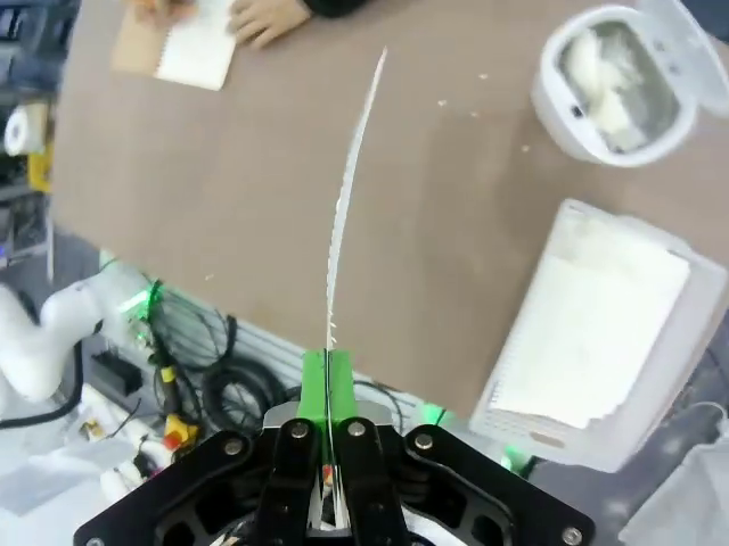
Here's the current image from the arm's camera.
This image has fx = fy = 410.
Comparing the point at [453, 503] and the point at [526, 176], the more distant object is the point at [526, 176].
The point at [90, 396] is more remote from the camera than the point at [199, 306] by 16.6 centimeters.
The depth of the point at [226, 336] is 82.1 centimeters.
In the real scene, the point at [453, 503] and the point at [90, 396] are separated by 125.1 centimeters, point to point.
The direct distance between the point at [526, 176] and the point at [565, 272] works out to 11.6 centimeters.
Along the camera's viewing axis, the point at [627, 254] is 41.1 centimeters out.
Seen from the camera, the point at [565, 272] lies at a depth of 43.0 centimeters.
Measured point to point, the point at [199, 306] and the point at [627, 254] are 77.4 centimeters apart.
